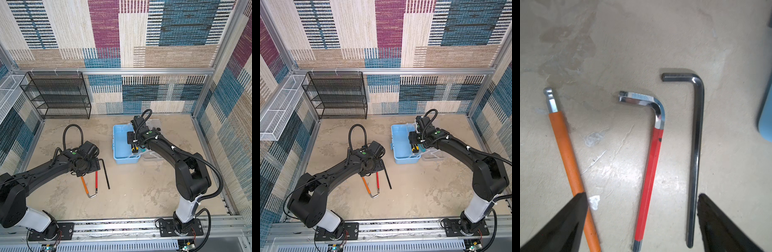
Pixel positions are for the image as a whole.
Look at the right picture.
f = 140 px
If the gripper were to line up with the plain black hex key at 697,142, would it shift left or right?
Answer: right
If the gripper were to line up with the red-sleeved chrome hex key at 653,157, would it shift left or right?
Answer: right
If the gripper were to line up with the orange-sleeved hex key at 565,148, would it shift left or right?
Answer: left
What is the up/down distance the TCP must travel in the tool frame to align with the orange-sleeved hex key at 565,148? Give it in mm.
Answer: up by 4
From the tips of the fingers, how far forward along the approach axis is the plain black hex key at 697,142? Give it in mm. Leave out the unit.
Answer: 73
